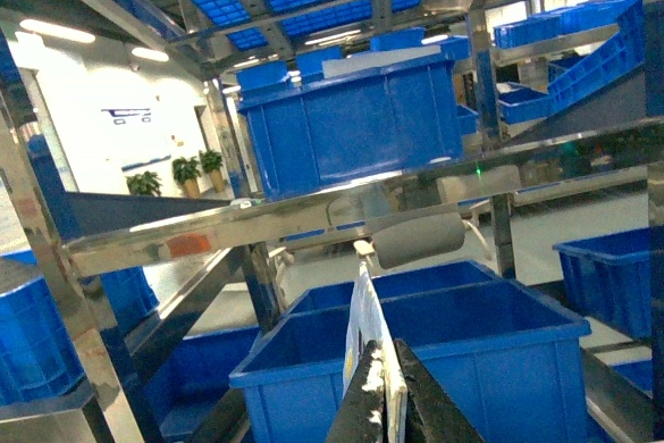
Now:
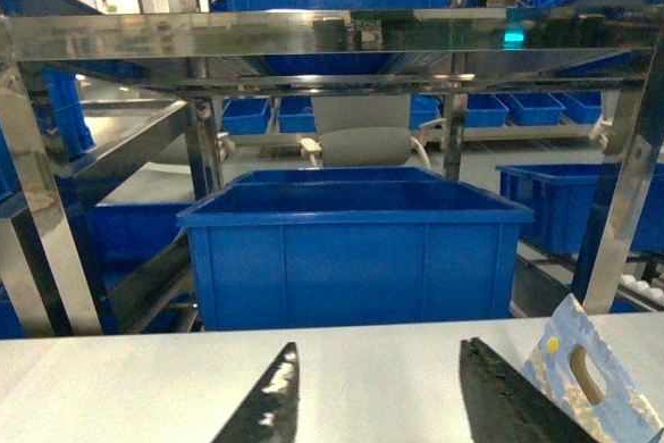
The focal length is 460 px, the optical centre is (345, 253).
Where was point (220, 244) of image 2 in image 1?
[272, 399]
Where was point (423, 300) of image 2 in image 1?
[488, 430]
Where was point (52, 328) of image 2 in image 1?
out of view
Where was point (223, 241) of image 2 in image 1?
[274, 395]
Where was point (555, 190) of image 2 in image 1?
[619, 270]
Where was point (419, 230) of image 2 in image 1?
[468, 359]
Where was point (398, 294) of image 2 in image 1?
hidden
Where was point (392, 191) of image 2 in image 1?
[443, 300]
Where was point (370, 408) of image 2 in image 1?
out of view
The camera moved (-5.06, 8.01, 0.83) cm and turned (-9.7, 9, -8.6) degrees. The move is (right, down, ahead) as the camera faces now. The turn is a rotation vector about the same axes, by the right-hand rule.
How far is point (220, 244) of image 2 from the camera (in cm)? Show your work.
In image 1: (272, 399)
Lens distortion: small
With the camera's turn undone = (272, 399) rotated by (9.7, -9, 8.6) degrees = (184, 303)
Shift in y = 303 - 244 = 59 px
Pixels from centre = 303 - 253 = 50 px
Depth = (focal length × move down - pixels from centre × move ahead) / shift = (460 × 8.01 - 50 × 0.83) / 59 = (3684.6 - 41.5) / 59 = 3643.1 / 59 = 61.7 cm
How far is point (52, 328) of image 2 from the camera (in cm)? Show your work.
In image 1: out of view, so can't triangulate
Estimated depth ≈ 56.6 cm
